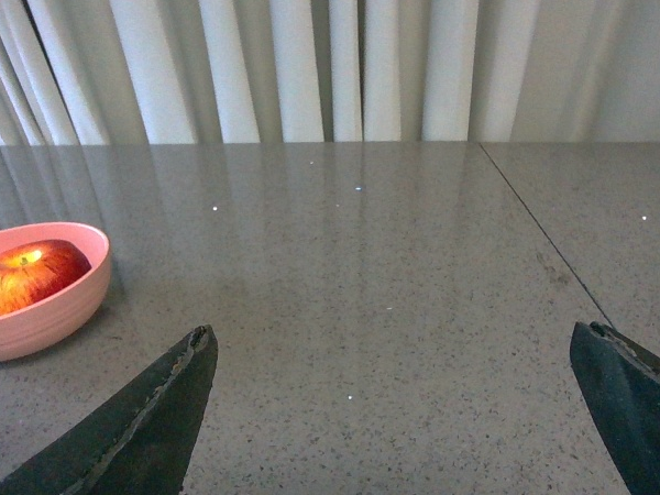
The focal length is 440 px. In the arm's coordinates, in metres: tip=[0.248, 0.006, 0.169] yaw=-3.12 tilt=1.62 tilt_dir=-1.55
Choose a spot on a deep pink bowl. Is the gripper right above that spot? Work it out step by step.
Deep pink bowl: pixel (22, 332)
Spot straight below the gripper: below the picture
Offset right in the picture ≈ -0.225 m
Offset up in the picture ≈ 0.146 m
Picture right, in the arm's axes = (cos(yaw), sin(yaw)) = (cos(-3.12), sin(-3.12)) = (-1.000, -0.022)
Picture up, in the arm's axes = (-sin(yaw), cos(yaw)) = (0.022, -1.000)
Move = offset right · picture right + offset up · picture up = -0.225 · (-1.000, -0.022) + 0.146 · (0.022, -1.000) = (0.228, -0.141) m
Goal = tip + move = (0.248, 0.006) + (0.228, -0.141) = (0.476, -0.135) m
Distance to move = √(0.228² + (-0.141)²) = 0.268 m
Lined up (within 0.02 m)? 0.268 ≥ 0.02, so no
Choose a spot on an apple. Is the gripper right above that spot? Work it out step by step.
Apple: pixel (34, 270)
Spot straight below the gripper: below the picture
Offset right in the picture ≈ -0.237 m
Offset up in the picture ≈ 0.189 m
Picture right, in the arm's axes = (cos(yaw), sin(yaw)) = (cos(-3.12), sin(-3.12)) = (-1.000, -0.022)
Picture up, in the arm's axes = (-sin(yaw), cos(yaw)) = (0.022, -1.000)
Move = offset right · picture right + offset up · picture up = -0.237 · (-1.000, -0.022) + 0.189 · (0.022, -1.000) = (0.241, -0.184) m
Goal = tip + move = (0.248, 0.006) + (0.241, -0.184) = (0.489, -0.178) m
Distance to move = √(0.241² + (-0.184)²) = 0.303 m
Lined up (within 0.02 m)? 0.303 ≥ 0.02, so no
